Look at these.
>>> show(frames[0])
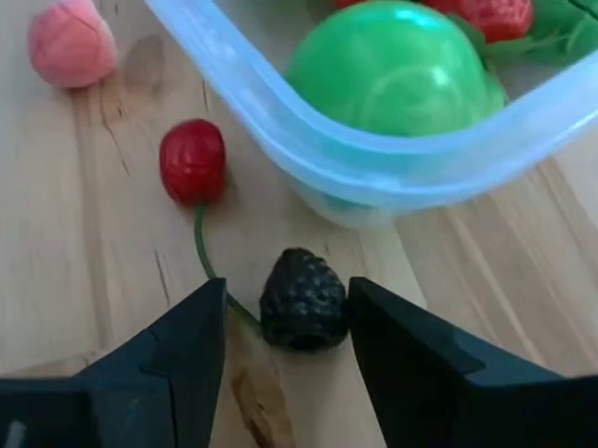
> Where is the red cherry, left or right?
left
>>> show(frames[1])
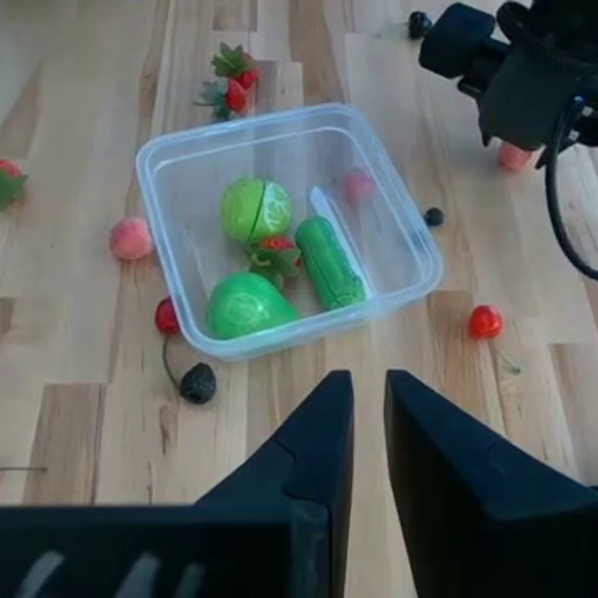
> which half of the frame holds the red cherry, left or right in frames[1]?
right
